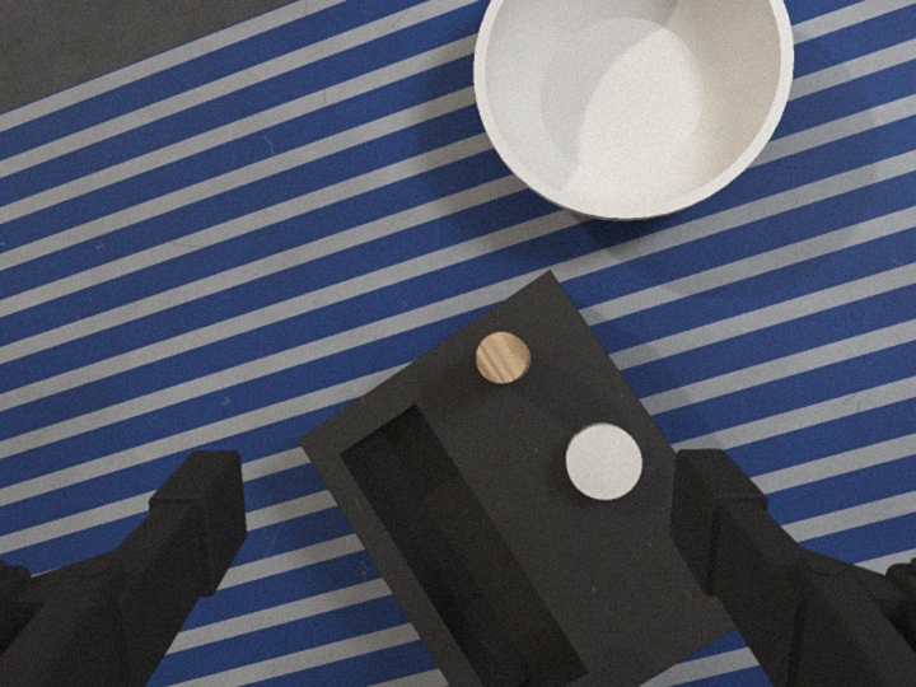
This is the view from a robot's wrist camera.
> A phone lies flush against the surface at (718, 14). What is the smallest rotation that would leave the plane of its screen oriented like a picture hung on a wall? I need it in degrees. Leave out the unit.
40
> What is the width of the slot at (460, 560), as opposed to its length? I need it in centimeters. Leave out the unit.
3.0
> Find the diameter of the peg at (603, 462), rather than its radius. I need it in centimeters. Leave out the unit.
2.2
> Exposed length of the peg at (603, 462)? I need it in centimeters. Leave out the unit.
0.8
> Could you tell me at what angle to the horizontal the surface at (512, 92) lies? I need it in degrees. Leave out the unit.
47
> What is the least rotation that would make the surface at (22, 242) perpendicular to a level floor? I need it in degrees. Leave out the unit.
90
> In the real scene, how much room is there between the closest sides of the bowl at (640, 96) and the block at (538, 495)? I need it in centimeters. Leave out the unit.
2.0
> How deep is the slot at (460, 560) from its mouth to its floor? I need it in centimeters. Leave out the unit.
2.2
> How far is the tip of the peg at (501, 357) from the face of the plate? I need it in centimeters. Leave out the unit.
2.6
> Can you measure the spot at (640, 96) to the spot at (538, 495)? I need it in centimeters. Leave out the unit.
14.1
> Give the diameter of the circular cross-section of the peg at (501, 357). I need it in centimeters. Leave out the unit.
1.4
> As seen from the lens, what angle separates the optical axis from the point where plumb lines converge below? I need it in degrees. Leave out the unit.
8
